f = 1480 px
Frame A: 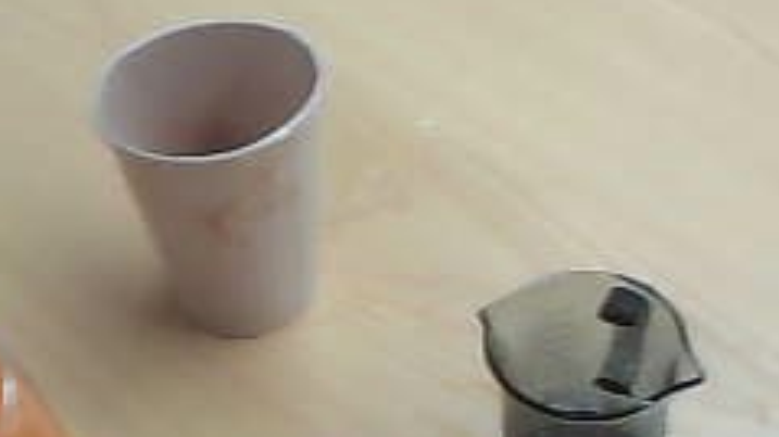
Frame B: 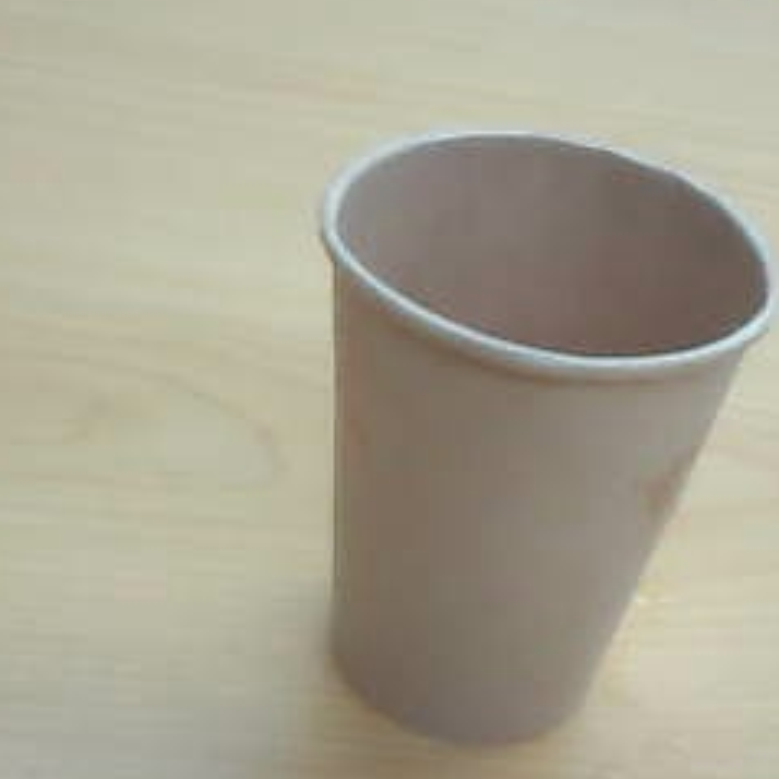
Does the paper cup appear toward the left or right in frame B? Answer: right
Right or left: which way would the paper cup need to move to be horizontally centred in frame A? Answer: right
